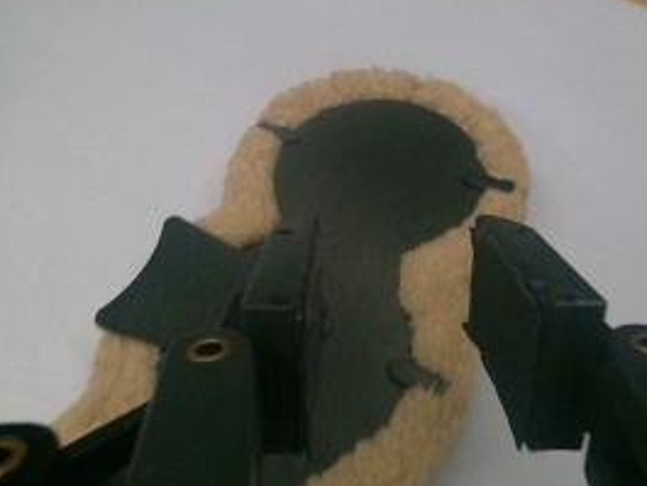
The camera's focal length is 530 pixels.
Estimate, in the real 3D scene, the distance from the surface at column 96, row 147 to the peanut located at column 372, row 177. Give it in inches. My estimate is 6.1in.
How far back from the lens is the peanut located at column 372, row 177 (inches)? Looks like 9.1in.
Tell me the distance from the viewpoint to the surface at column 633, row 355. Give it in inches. Roughly 2.6in.
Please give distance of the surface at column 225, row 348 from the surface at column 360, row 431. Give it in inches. Close to 4.5in.
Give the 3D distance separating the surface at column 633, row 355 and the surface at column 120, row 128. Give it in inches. They're about 11.2in apart.
